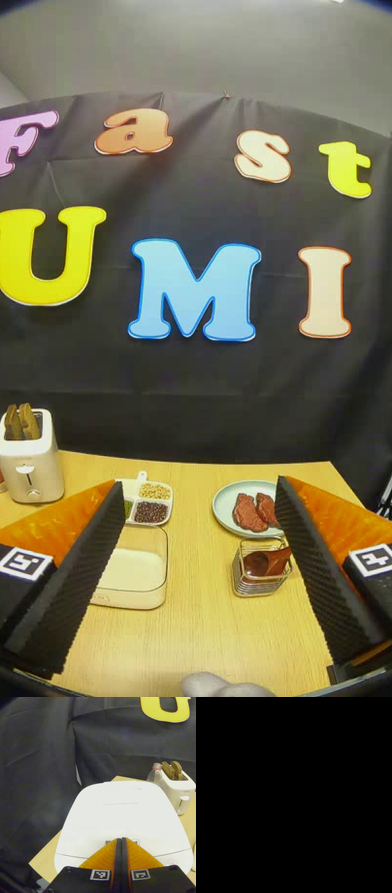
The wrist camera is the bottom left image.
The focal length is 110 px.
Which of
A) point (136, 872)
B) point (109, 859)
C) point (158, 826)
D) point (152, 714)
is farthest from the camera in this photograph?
point (152, 714)

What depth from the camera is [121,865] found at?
0.08 metres

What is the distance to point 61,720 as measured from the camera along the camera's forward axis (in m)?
0.61

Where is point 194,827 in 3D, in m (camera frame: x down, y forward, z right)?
(0.158, 0.287, 0.382)

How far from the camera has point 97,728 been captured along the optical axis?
642 millimetres

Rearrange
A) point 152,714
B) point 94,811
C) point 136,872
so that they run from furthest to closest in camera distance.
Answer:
point 152,714, point 94,811, point 136,872

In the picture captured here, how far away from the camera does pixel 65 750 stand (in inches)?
29.89

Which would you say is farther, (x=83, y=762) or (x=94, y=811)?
(x=83, y=762)

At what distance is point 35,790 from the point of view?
2.166ft

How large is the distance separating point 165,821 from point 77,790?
88.1 cm

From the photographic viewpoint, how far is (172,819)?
0.16 metres

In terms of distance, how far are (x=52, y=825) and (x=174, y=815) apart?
2.925ft

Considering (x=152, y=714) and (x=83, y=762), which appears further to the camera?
(x=83, y=762)

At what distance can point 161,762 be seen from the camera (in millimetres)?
582

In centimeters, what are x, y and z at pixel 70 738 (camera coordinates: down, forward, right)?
(-50.9, 74.7, -25.2)

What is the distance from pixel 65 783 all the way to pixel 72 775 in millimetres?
97

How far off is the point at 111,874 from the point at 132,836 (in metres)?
0.10

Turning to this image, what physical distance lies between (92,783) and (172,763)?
75.3 cm

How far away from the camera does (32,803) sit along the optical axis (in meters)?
0.65

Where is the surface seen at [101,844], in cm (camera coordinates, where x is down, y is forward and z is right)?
(9.0, 15.4, 0.2)

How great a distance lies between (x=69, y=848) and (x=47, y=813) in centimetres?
72.0

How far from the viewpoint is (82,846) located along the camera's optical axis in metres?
0.15

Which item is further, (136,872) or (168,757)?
(168,757)
